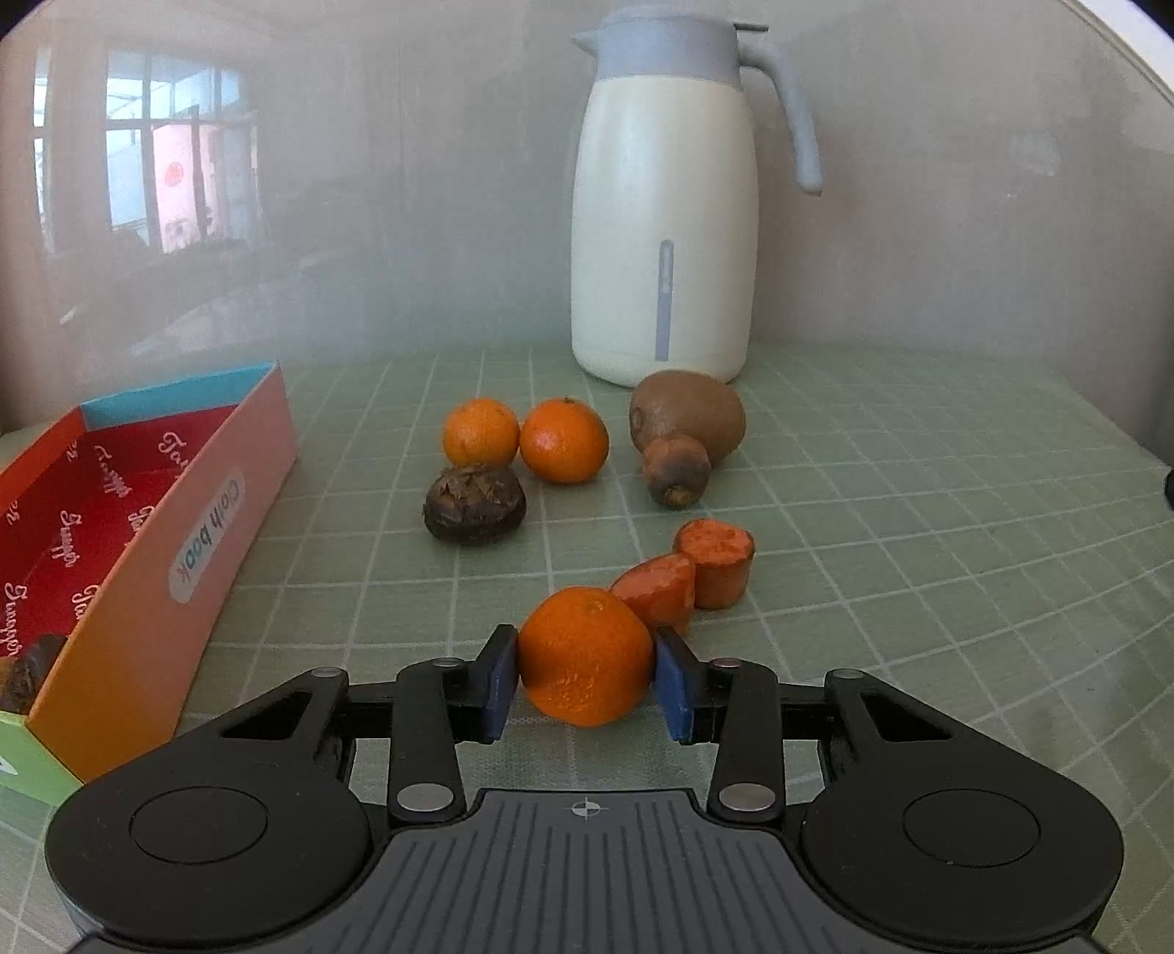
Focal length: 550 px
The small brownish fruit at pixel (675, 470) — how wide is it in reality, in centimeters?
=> 3.1 cm, roughly.
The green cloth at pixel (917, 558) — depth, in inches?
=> That's 8.5 in.
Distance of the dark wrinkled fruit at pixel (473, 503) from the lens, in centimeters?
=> Approximately 21.6 cm.
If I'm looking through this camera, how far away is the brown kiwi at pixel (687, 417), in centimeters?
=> About 25.3 cm from the camera.
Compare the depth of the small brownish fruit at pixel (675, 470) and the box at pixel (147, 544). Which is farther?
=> the small brownish fruit
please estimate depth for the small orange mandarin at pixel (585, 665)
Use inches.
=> It's roughly 4.9 in from the lens.
